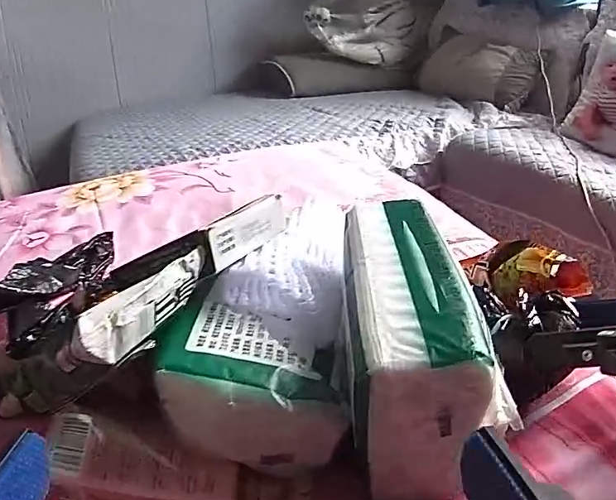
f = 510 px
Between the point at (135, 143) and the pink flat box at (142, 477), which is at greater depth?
The point at (135, 143)
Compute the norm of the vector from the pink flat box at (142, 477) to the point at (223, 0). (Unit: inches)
About 80.2 in
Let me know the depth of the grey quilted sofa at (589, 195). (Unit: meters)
About 0.933 m
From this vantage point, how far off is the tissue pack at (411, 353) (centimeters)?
About 18.4 cm
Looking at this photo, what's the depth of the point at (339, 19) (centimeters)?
About 186.7 cm
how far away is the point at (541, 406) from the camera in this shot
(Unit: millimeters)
About 258 mm
